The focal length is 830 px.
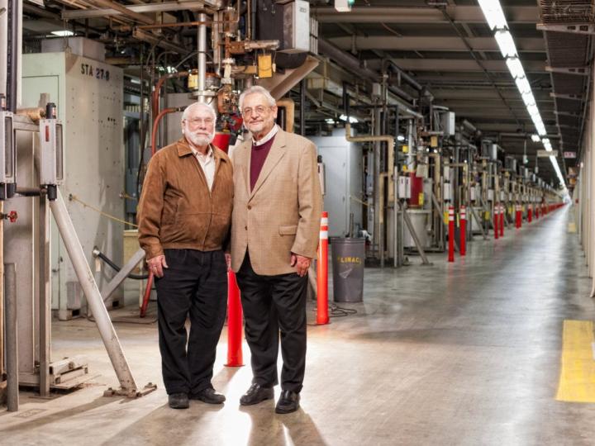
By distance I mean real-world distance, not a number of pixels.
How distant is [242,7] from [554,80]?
21.3 ft

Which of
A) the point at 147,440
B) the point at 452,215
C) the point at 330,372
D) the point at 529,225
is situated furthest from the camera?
the point at 529,225

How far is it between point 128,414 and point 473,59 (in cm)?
1271

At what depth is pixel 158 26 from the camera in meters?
8.30

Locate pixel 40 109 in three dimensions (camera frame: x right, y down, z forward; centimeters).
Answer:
(-145, -64, 469)

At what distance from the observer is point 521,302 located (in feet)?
32.0

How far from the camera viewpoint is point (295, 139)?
15.1 feet

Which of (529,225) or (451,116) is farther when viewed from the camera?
(529,225)

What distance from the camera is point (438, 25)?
13797 millimetres

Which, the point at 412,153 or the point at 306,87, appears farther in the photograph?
the point at 412,153

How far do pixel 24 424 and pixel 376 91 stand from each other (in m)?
11.7

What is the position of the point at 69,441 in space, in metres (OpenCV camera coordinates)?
(-1.10, 1.05, 3.99)

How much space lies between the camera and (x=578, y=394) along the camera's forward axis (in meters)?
5.01

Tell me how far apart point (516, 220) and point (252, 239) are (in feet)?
106

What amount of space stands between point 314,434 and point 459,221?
1631 cm

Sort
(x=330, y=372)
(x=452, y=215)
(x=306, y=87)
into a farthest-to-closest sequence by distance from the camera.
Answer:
(x=452, y=215), (x=306, y=87), (x=330, y=372)

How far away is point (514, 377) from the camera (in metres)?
5.52

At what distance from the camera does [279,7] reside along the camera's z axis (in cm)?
795

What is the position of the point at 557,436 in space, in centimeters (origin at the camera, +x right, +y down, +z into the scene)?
(128, 105, 410)

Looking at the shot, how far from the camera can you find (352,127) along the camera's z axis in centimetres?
2162

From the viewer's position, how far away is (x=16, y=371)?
14.9 feet

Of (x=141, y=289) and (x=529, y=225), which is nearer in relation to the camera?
(x=141, y=289)

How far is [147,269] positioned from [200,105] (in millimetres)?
4407
